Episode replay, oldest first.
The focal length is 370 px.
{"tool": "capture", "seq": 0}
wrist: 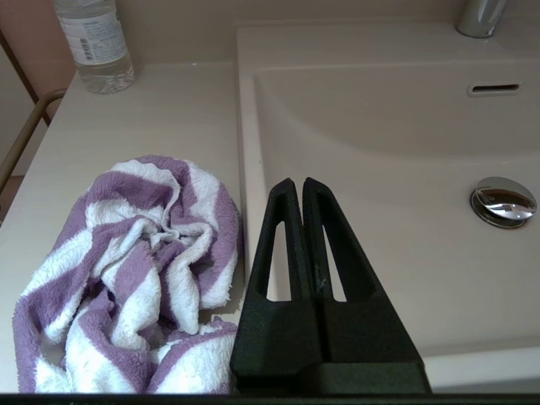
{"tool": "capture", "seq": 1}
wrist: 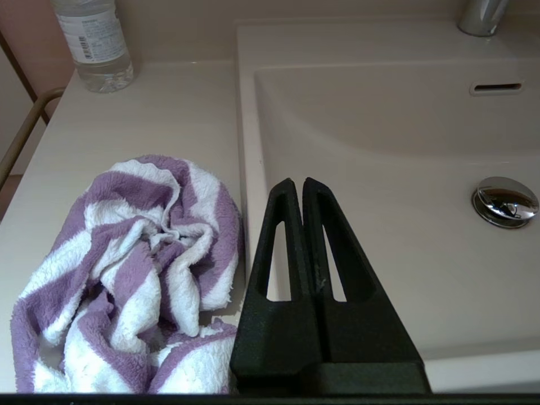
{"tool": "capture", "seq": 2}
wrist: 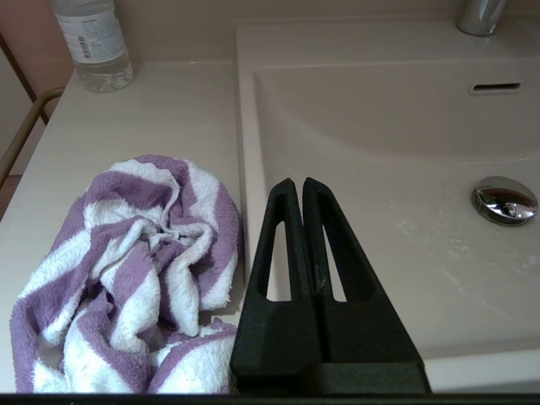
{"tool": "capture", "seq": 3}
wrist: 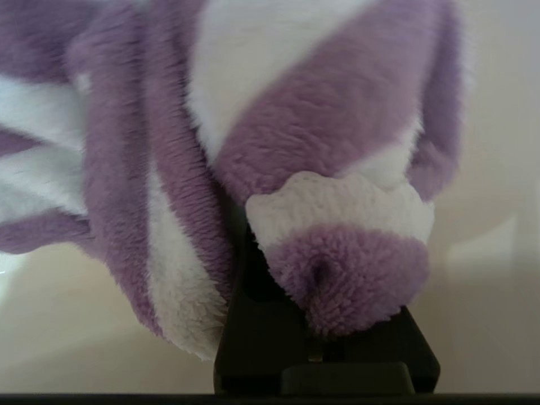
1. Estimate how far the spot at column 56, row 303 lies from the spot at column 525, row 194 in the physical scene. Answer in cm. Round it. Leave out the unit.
22
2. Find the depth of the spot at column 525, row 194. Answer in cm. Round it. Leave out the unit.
15
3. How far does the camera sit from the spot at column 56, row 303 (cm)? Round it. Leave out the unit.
18
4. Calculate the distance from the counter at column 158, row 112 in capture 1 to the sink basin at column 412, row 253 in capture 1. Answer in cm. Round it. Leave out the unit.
34
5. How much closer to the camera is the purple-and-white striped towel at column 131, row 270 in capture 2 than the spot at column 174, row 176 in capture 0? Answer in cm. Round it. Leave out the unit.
9
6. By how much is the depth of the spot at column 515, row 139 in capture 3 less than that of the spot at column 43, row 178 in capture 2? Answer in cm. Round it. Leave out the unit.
24
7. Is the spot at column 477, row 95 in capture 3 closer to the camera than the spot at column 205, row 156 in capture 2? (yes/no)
yes
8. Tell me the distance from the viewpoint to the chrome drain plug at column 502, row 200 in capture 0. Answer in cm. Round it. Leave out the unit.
42
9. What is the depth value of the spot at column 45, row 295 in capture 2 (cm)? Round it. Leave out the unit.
22
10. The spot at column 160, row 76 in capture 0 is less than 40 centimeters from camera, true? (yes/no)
no
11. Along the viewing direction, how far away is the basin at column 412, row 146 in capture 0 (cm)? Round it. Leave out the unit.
48
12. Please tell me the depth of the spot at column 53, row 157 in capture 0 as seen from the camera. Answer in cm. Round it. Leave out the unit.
41
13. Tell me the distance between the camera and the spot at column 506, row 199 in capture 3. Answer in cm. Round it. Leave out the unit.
15
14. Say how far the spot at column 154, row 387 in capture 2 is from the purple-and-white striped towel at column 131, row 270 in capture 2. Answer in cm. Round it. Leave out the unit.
7
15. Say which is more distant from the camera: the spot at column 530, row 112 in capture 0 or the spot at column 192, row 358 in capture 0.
spot at column 530, row 112 in capture 0
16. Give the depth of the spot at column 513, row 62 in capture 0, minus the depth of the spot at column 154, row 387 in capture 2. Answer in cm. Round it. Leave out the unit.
25
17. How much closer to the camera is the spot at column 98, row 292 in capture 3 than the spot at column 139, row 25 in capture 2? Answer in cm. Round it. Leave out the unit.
32
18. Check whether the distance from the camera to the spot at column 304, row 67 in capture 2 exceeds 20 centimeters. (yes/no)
yes
